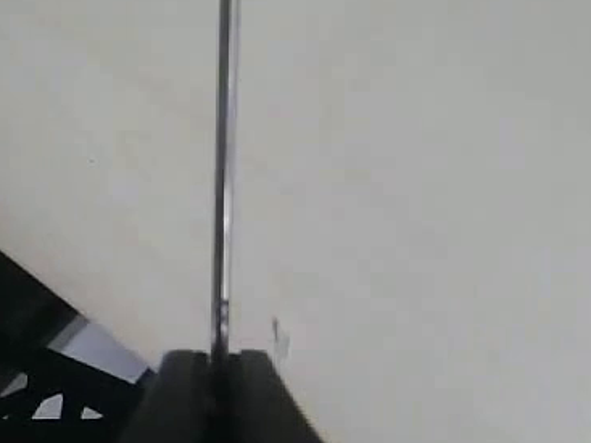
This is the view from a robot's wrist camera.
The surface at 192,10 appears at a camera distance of 24.5 cm.
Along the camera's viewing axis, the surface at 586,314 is 26.9 cm out.
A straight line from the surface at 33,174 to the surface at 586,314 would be 18.6 cm long.
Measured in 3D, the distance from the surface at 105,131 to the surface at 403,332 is 11.9 cm.
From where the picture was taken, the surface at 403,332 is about 27.1 cm away.
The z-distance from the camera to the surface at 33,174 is 25.8 cm.
